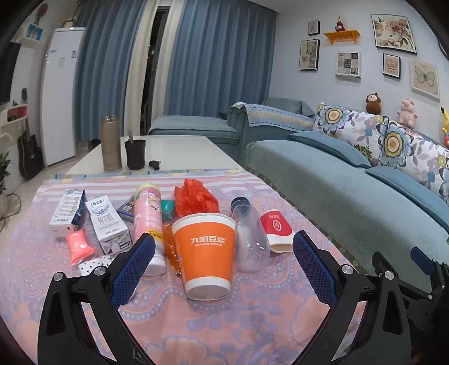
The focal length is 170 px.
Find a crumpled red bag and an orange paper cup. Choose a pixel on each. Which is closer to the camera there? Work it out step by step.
Crumpled red bag: pixel (195, 198), depth ≈ 30.1 cm
Orange paper cup: pixel (206, 253), depth ≈ 19.9 cm
Comparison: 19.9 < 30.1
Answer: orange paper cup
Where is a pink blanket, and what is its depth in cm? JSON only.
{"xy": [224, 323], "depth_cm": 15.7}
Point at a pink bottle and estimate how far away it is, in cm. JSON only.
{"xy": [149, 222], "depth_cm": 24.0}
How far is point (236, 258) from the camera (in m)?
0.241
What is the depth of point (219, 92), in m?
2.162
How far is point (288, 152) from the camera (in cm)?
92.4
